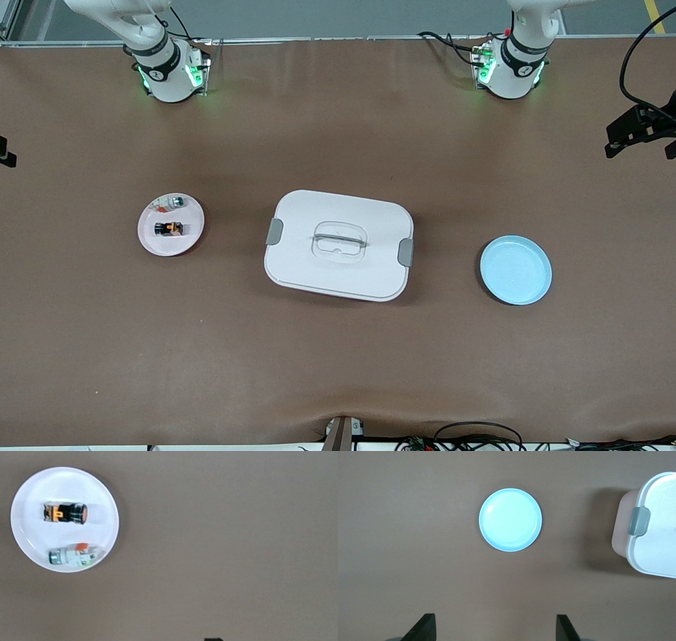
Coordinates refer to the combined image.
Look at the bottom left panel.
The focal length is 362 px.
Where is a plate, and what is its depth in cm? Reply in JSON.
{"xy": [102, 512], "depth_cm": 61.7}
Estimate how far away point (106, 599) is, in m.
0.662
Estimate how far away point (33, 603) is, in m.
0.669
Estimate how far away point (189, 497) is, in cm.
61.3
